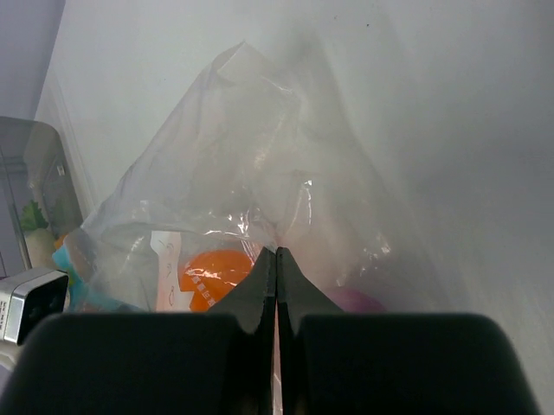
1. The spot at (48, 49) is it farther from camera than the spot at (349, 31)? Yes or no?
yes
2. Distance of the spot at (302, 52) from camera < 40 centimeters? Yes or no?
yes
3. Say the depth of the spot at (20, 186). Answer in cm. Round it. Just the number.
44
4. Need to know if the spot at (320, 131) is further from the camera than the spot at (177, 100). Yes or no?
no
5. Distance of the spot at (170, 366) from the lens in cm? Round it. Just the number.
3
